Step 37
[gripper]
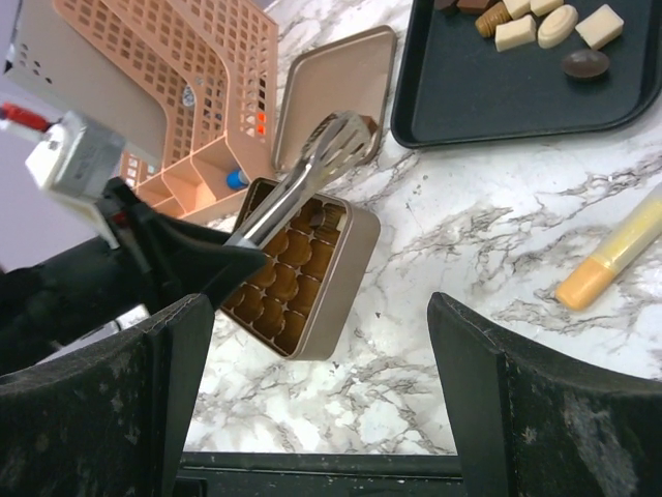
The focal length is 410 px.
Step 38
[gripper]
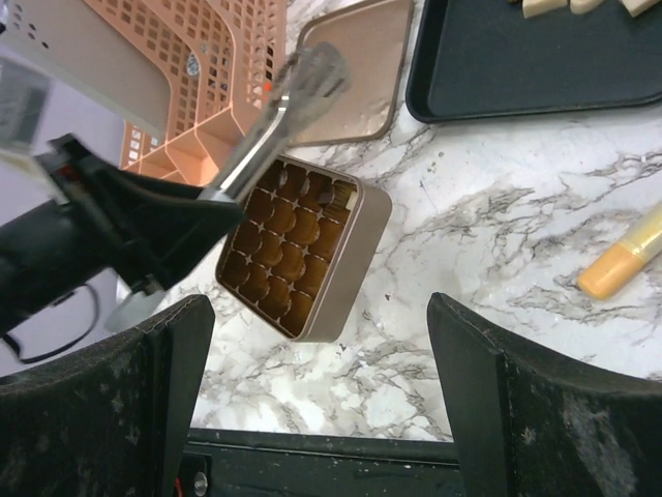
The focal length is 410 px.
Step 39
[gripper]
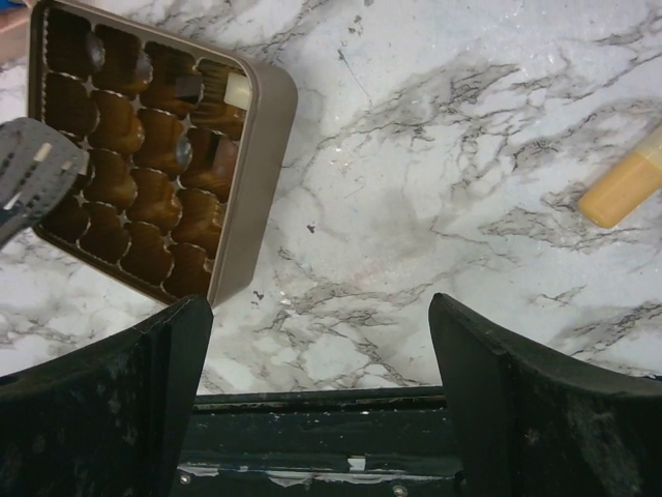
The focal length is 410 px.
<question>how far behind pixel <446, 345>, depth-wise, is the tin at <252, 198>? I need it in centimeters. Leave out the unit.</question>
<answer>16.0</answer>
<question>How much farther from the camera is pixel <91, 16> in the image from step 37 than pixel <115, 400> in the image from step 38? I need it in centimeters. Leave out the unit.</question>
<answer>50.8</answer>
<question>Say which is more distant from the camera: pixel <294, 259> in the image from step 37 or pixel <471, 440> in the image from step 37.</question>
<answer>pixel <294, 259> in the image from step 37</answer>
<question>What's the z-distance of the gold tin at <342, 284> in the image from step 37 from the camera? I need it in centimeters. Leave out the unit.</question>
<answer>44.2</answer>
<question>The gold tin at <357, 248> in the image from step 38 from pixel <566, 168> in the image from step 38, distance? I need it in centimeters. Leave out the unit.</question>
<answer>20.3</answer>
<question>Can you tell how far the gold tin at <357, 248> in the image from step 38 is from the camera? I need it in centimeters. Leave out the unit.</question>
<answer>42.4</answer>
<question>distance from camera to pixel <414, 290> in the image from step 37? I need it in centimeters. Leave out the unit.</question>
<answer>42.0</answer>
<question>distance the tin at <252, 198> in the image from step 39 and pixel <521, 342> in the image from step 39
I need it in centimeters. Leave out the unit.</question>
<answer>22.4</answer>
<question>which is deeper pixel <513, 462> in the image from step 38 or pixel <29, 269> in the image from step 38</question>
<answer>pixel <29, 269> in the image from step 38</answer>
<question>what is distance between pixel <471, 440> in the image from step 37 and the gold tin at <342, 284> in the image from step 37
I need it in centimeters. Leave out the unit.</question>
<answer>34.0</answer>
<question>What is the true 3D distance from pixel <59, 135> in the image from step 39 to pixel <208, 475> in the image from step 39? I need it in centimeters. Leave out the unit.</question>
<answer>35.8</answer>
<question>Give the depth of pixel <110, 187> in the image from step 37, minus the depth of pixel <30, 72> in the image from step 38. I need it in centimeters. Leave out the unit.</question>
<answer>7.3</answer>
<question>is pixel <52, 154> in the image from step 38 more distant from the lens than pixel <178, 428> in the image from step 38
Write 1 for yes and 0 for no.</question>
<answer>1</answer>
